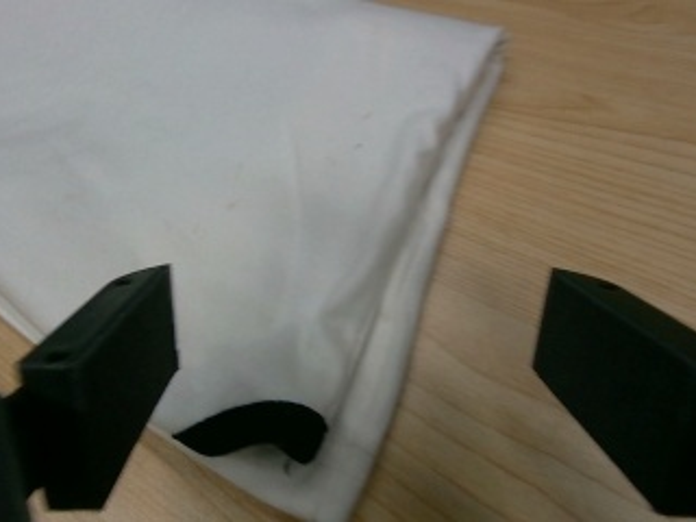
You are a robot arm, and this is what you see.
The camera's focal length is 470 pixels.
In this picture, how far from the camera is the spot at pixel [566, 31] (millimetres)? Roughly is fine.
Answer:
200
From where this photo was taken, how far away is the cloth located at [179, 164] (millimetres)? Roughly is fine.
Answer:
175
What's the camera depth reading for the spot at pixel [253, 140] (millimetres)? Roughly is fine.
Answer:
174
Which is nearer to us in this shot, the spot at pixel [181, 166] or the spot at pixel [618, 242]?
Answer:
spot at pixel [618, 242]
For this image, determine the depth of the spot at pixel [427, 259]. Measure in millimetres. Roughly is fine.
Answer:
146
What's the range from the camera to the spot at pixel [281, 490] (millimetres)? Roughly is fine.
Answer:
115
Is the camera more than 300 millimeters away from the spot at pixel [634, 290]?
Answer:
No.
